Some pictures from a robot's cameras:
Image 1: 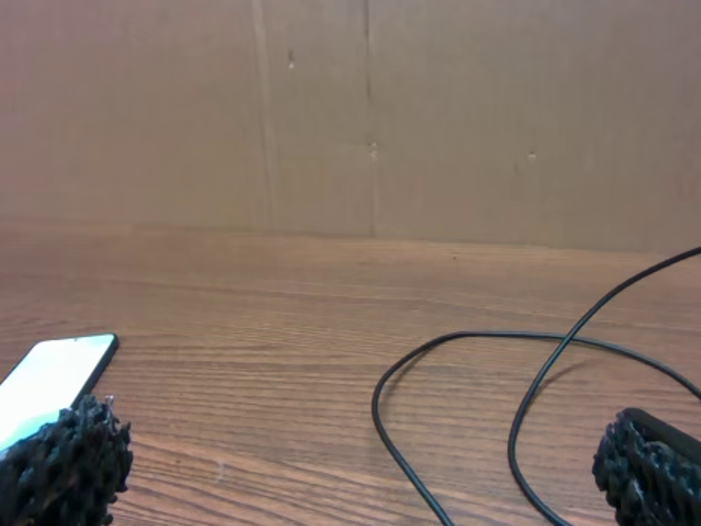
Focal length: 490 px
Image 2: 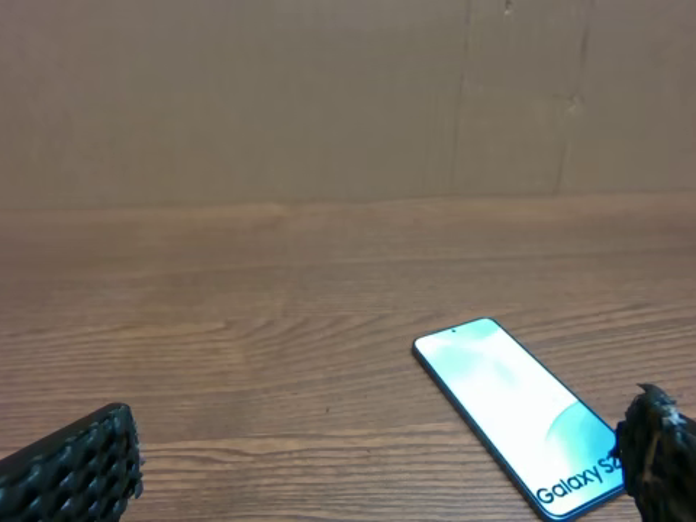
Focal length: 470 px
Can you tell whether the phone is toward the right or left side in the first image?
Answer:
Left
